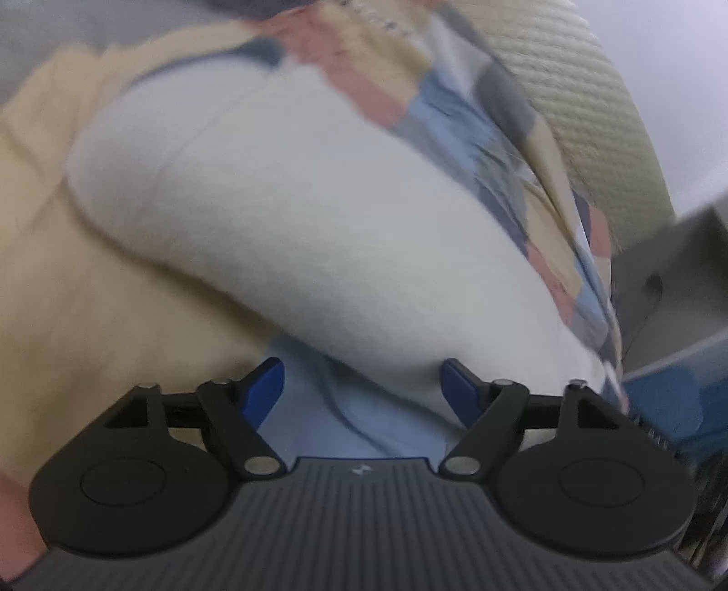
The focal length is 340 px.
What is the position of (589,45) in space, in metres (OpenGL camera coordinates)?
(0.727, 0.774, -0.703)

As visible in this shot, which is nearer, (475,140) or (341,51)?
(341,51)

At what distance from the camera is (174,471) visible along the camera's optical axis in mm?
52

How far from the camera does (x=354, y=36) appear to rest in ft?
1.455

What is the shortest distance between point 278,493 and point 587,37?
1.277m

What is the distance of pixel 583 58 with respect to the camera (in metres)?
0.744

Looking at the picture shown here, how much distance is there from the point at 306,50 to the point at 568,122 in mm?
996

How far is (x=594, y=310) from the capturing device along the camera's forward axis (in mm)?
710

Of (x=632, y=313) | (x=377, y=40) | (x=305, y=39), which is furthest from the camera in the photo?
(x=632, y=313)

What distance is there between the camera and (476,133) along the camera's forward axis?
1.856ft

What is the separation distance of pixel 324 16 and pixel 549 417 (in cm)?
54.3

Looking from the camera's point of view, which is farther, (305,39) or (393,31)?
(393,31)

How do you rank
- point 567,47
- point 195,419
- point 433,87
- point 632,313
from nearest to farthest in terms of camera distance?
point 195,419, point 433,87, point 567,47, point 632,313

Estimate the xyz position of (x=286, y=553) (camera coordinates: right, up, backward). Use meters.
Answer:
(-0.012, -0.040, -0.039)

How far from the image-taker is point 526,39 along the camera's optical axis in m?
0.762

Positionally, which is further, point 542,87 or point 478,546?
point 542,87

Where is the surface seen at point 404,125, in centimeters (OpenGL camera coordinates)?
(5.6, 22.0, -43.1)

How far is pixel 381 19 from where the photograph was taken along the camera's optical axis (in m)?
0.473

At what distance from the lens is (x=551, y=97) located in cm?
87.7

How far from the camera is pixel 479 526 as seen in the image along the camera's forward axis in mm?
43

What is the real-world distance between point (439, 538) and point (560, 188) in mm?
807

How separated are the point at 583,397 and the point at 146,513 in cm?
11.2

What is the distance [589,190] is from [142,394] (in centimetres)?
141.6
